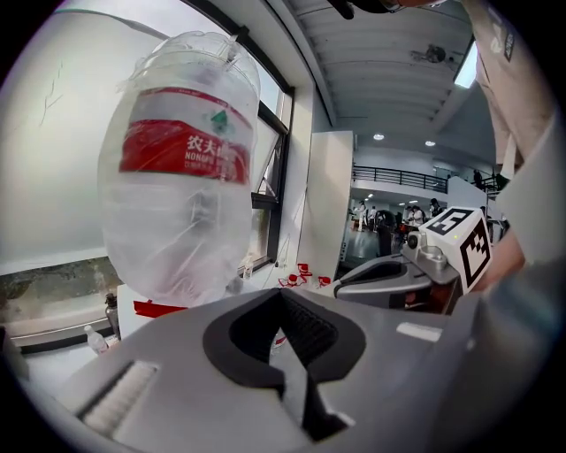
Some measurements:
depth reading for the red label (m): 0.11
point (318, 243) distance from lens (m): 1.29
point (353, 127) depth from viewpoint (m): 2.04
